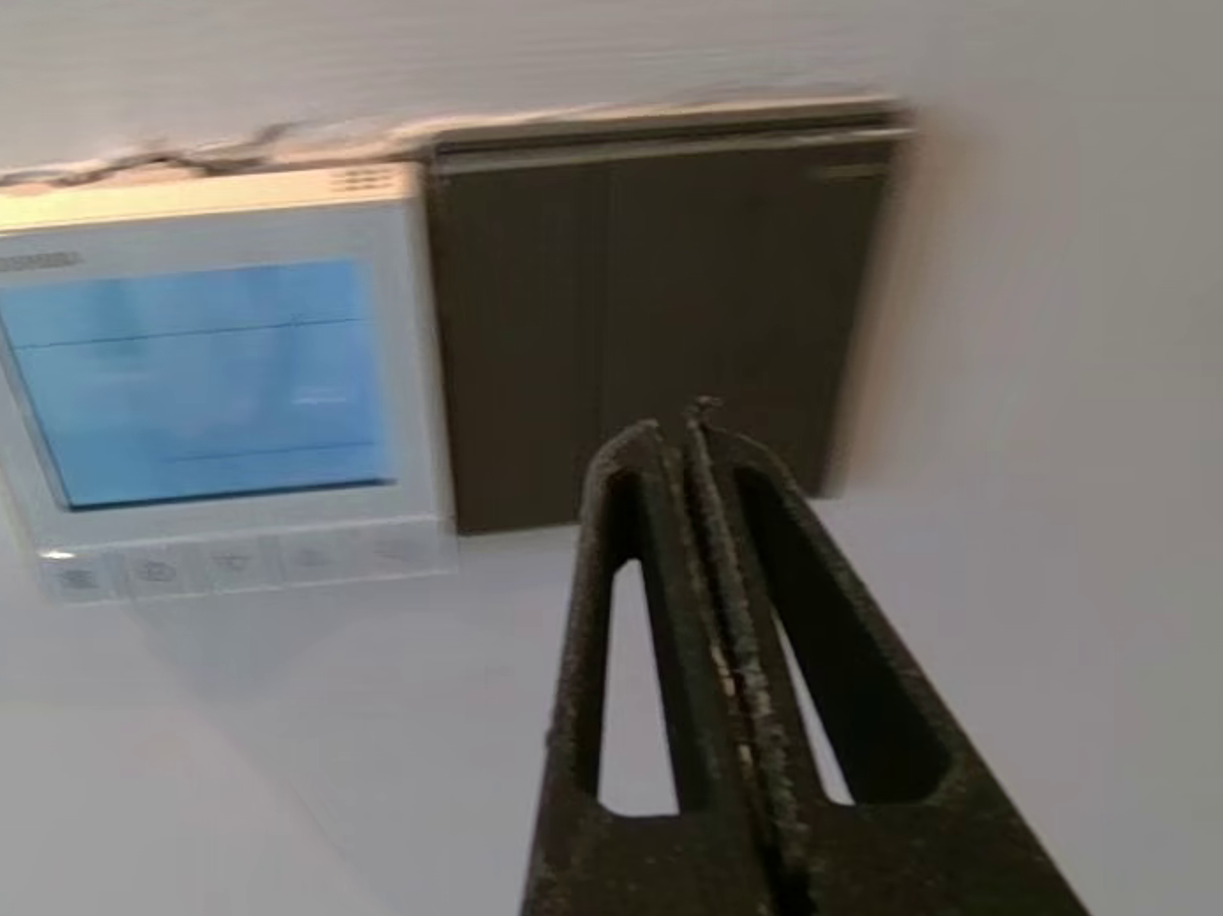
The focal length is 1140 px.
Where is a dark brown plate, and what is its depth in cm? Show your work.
Position in the image: (658, 316)
Opposite edges: (440, 342), (858, 305)
Apparent size = sqrt((858 - 440)^2 + (342 - 305)^2) = 420 px
Actual size: about 8.9 cm
Depth = focal length * actual size / apparent size = 1140 * 8.9 / 420 = 24.2 cm
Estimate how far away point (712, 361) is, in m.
0.247
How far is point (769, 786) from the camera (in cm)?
8.5
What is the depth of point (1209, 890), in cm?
40.0
